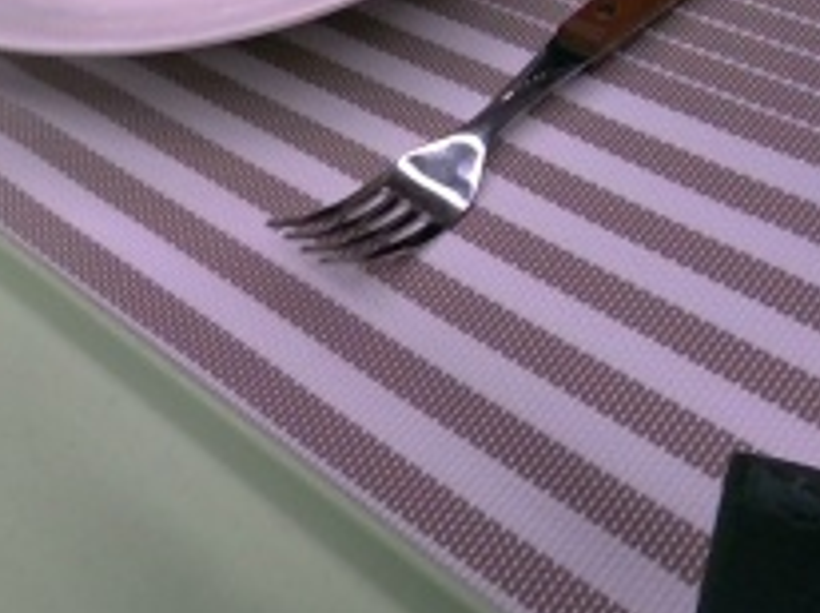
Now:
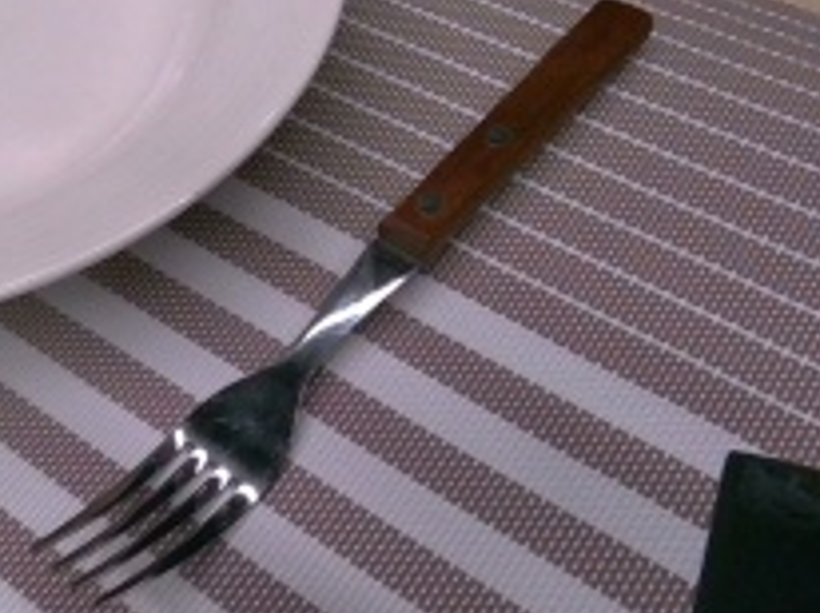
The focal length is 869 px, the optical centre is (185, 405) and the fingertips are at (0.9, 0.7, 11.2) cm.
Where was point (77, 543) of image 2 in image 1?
[282, 252]
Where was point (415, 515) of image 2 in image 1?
[588, 244]
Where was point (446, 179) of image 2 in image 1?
out of view
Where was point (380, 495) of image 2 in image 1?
[555, 229]
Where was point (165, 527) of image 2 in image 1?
[361, 243]
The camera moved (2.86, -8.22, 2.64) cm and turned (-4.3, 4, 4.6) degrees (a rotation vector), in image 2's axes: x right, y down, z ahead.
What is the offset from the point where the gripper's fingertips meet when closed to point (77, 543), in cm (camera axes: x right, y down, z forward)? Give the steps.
In image 1: (282, 252)
Lens distortion: small
Without the rotation = (282, 252) rotated by (4.3, -4, -4.6) degrees = (207, 180)
Shift in y = 180 − 543 = -363 px
Pixels from centre = 180 − 405 = -225 px
Depth = (focal length × move down − pixels from centre × move ahead) / shift = (869 × (-8.22) − (-225) × 2.64) / (-363) = (-7143.18 − (-594)) / (-363) = -6549.18 / (-363) = 18.0 cm
Right of the camera = (x − centre x) × depth / focal length = (77 − 185) × 18.0 / 869 = -2.2 cm
Down from the camera = (y − centre y) × depth / focal length = (543 − 405) × 18.0 / 869 = 2.9 cm
From the fingertips = (right, down, depth) − fingertips = (-2.2, 2.9, 18.0) − (0.9, 0.7, 11.2) = (-3.1, 2.2, 6.8) cm
Is that point where the fingertips would close? no
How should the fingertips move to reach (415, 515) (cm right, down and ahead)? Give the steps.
In image 1: (588, 244)
Lens distortion: small
Without the rotation = (588, 244) rotated by (4.3, -4, -4.6) degrees = (507, 152)
Shift in y = 152 − 515 = -363 px
Pixels from centre = 152 − 405 = -253 px
Depth = (focal length × move down − pixels from centre × move ahead) / shift = (869 × (-8.22) − (-253) × 2.64) / (-363) = (-7143.18 − (-667.92)) / (-363) = -6475.26 / (-363) = 17.8 cm
Right of the camera = (x − centre x) × depth / focal length = (415 − 185) × 17.8 / 869 = 4.7 cm
Down from the camera = (y − centre y) × depth / focal length = (515 − 405) × 17.8 / 869 = 2.3 cm
From the fingertips = (right, down, depth) − fingertips = (4.7, 2.3, 17.8) − (0.9, 0.7, 11.2) = (3.8, 1.6, 6.6) cm
Is that point where the fingertips would close? no
